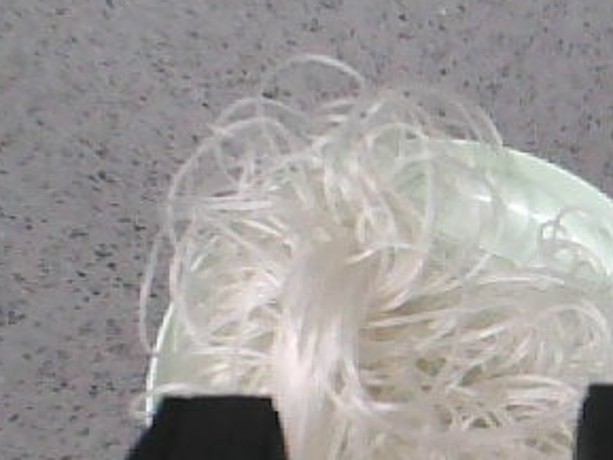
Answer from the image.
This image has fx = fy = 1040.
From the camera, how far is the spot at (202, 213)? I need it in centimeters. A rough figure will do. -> The spot at (202, 213) sits about 39 centimeters away.
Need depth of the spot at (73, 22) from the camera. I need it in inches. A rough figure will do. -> 17 inches from the camera.
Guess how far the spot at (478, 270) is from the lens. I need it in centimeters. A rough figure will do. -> Depth: 30 centimeters.
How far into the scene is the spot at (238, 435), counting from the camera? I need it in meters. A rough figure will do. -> Estimated at 0.10 meters.
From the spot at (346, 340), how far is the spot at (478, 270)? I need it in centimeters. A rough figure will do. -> Straight line: 5 centimeters.
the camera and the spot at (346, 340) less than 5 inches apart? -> No.
